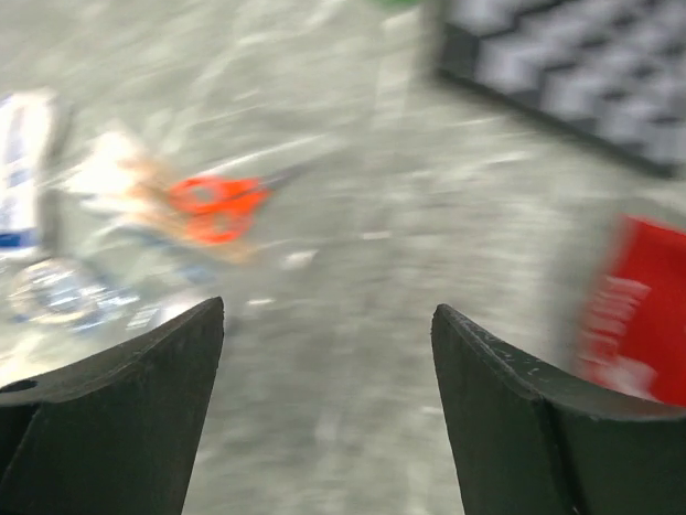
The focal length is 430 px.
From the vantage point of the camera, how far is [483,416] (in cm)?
9.5

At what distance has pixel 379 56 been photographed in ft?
1.043

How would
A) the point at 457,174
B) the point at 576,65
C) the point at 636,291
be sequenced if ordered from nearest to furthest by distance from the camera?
the point at 636,291, the point at 457,174, the point at 576,65

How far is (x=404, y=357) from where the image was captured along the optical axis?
0.324 meters

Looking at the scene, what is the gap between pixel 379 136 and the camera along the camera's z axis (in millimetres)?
317

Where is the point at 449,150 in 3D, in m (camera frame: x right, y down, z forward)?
(0.084, -0.085, 0.342)

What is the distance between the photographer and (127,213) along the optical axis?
24.9cm

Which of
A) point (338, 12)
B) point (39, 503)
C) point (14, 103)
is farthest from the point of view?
point (338, 12)

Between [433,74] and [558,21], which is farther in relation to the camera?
[558,21]

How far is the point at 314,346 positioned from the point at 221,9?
227mm

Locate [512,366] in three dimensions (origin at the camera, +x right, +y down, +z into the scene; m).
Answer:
(0.036, 0.023, 0.090)

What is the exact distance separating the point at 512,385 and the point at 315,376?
228mm

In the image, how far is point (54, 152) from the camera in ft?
0.762

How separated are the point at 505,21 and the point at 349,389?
0.310 m

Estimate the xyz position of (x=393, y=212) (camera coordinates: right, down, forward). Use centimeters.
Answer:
(3.7, -3.3, 32.1)

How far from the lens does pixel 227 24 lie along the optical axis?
0.896 ft

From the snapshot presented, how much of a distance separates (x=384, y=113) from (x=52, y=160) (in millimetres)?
214

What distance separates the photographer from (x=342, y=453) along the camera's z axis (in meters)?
0.303

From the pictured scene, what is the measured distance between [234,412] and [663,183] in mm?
486

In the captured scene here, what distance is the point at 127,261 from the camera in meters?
0.249

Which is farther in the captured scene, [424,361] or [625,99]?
[625,99]

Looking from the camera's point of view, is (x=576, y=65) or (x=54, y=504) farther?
(x=576, y=65)

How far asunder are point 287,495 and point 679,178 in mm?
475
